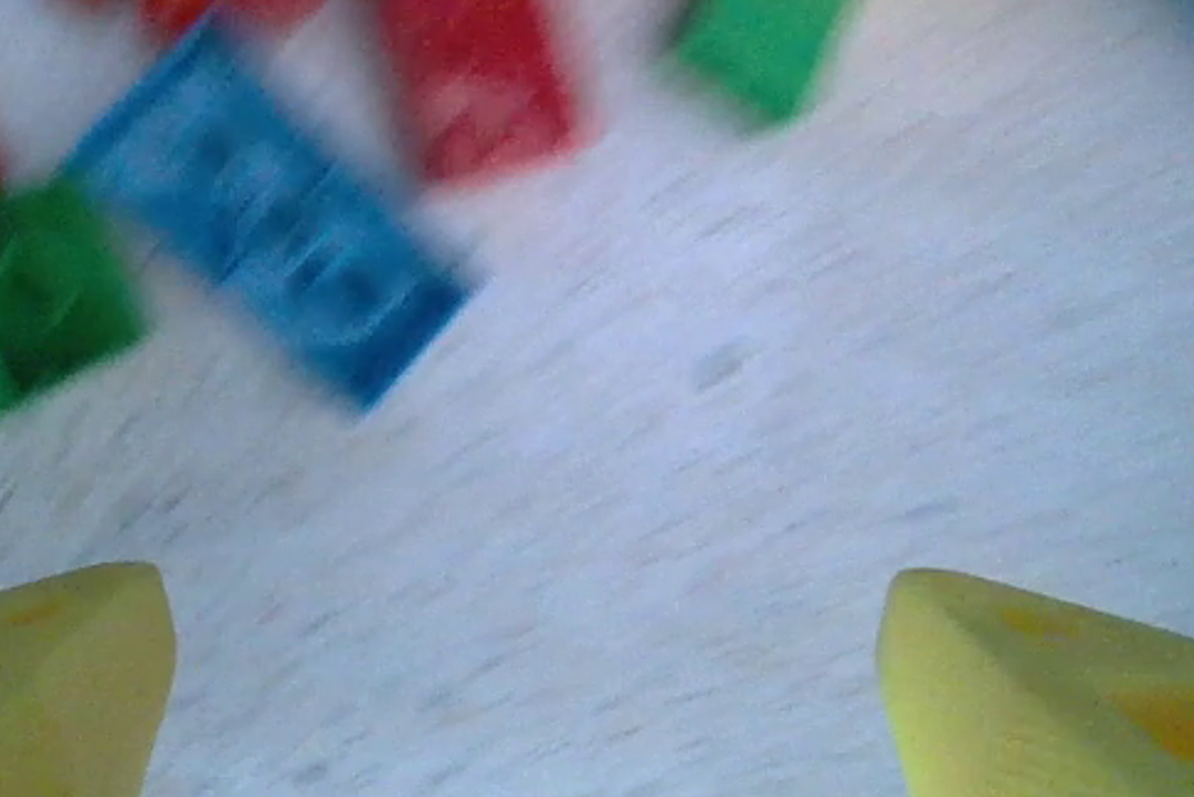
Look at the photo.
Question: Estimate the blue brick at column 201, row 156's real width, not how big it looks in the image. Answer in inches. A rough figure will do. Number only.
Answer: 1

